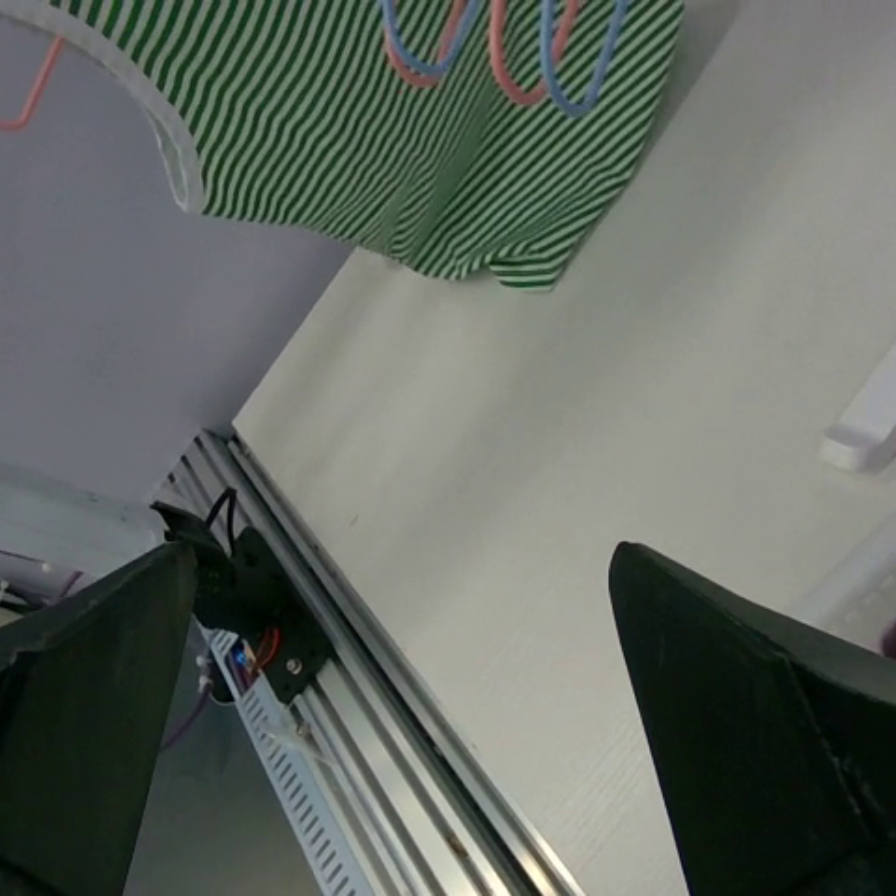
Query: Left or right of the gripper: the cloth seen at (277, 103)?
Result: left
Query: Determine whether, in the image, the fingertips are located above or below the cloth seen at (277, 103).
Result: below
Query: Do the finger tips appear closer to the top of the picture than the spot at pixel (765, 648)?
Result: yes
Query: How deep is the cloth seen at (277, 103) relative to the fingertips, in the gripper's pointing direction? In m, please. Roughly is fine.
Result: 0.37
